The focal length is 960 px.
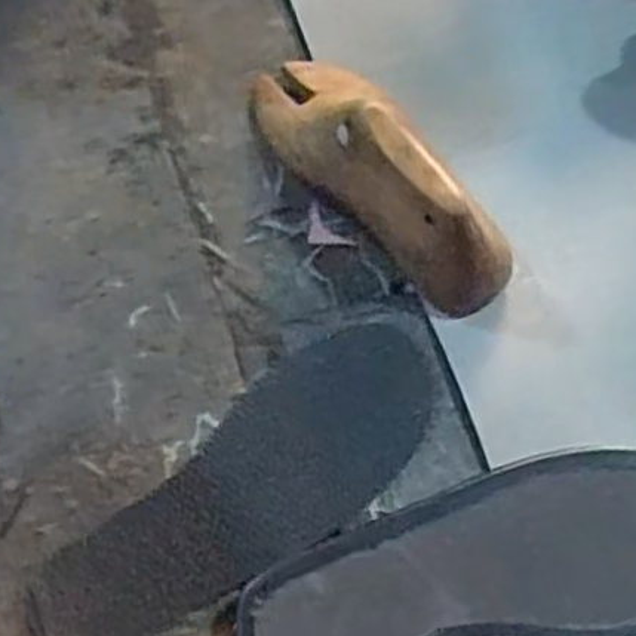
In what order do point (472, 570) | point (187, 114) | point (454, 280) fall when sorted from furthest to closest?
point (187, 114), point (454, 280), point (472, 570)

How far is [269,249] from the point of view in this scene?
2.023 feet

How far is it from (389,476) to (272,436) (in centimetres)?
7.0

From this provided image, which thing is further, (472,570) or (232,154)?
(232,154)

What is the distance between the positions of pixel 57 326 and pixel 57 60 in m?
0.209

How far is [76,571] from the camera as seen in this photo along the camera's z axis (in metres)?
0.525

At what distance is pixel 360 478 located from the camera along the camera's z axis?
20.74 inches

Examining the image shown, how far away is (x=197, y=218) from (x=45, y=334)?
0.400ft

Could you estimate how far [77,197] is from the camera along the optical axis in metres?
0.632

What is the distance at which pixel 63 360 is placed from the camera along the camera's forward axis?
581 millimetres

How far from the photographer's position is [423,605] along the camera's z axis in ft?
1.524

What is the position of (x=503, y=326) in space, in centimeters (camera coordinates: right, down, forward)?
(10.5, 0.6, 54.7)

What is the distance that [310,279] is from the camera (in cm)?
60.7

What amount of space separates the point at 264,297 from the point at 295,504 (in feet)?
0.464

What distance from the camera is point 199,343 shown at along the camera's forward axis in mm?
584

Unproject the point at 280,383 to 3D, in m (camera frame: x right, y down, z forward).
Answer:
(-0.021, 0.038, 0.554)

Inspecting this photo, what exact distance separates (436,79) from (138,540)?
14.12 inches

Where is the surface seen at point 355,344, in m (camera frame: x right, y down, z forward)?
(0.021, 0.016, 0.554)

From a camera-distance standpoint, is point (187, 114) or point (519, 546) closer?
point (519, 546)

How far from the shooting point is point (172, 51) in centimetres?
68.8

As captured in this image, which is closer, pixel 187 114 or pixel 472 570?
pixel 472 570

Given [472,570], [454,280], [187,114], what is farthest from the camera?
[187,114]

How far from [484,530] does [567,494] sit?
0.045 m
